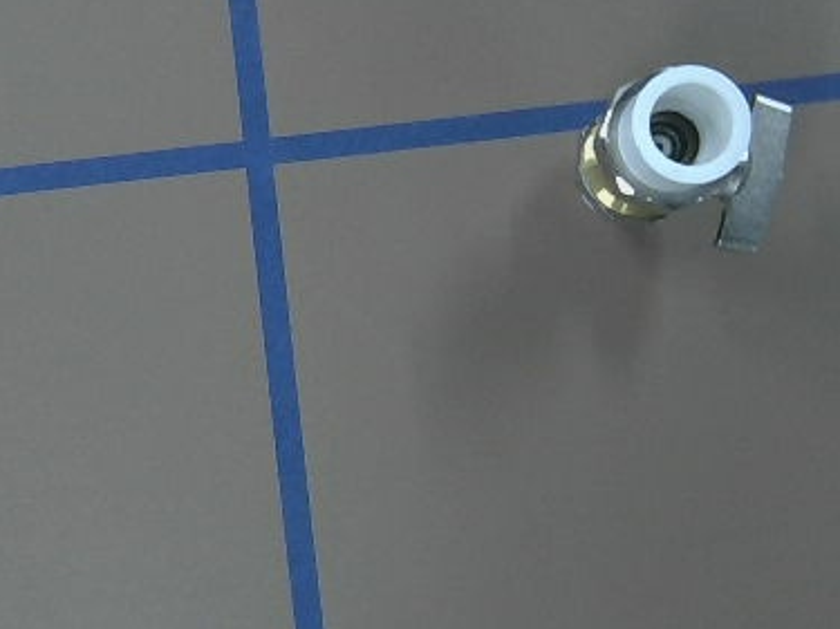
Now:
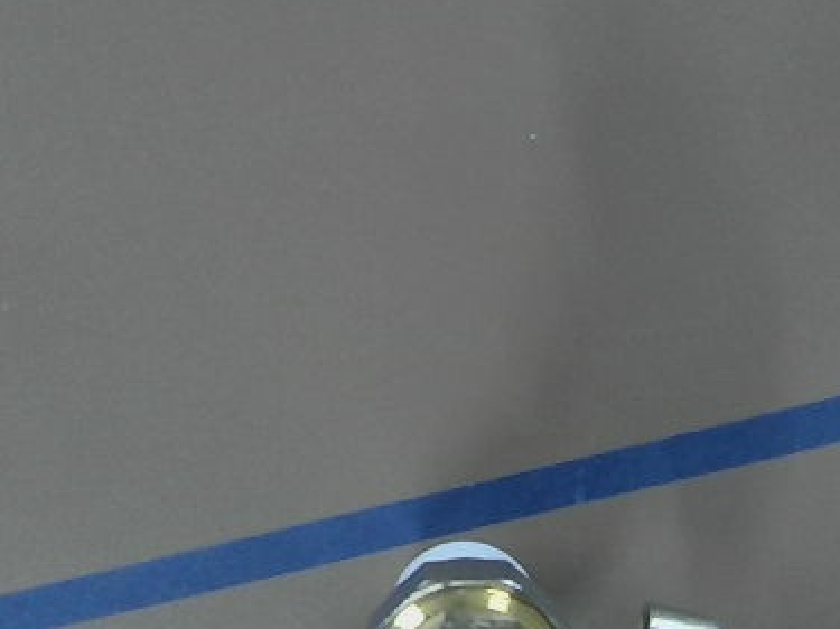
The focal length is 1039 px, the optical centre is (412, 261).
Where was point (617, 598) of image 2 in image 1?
hidden
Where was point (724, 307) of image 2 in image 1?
[792, 9]
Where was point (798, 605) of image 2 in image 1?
[822, 196]
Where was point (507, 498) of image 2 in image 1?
hidden
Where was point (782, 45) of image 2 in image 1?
out of view
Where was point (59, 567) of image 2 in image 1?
[380, 116]
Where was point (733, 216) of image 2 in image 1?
out of view
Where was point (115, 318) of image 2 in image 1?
out of view
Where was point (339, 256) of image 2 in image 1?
out of view
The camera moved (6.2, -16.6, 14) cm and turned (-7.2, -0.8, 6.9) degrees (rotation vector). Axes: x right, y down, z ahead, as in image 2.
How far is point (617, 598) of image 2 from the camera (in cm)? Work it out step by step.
Match in image 1: hidden, so can't triangulate
Estimated depth ≈ 23.1 cm
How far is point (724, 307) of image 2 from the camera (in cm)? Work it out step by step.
Match in image 1: (792, 9)
Lens distortion: small
With the camera's turn undone = (792, 9) rotated by (7.2, 0.8, -6.9) degrees = (782, -184)
Parallax in y = -184 − 307 = -491 px
Pixels from centre = -184 − 261 = -445 px
Depth = (focal length × move down − pixels from centre × move ahead) / parallax = (1039 × (-16.6) − (-445) × 14) / (-491) = (-17247.4 − (-6230)) / (-491) = -11017.4 / (-491) = 22.4 cm
